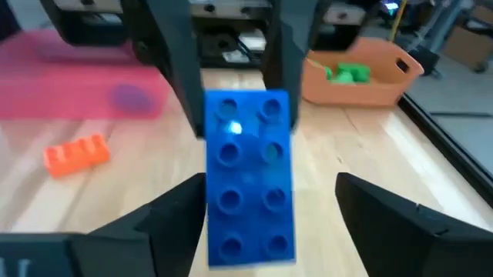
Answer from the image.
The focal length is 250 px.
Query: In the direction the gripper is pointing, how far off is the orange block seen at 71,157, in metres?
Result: 0.164 metres
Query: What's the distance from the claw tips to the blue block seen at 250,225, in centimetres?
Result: 2.6 centimetres
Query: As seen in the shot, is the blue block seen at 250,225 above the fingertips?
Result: No
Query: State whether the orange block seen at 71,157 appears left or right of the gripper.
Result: Left
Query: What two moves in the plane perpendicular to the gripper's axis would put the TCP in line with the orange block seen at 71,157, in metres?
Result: Left 0.215 metres; down 0.064 metres
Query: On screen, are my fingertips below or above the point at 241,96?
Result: Below
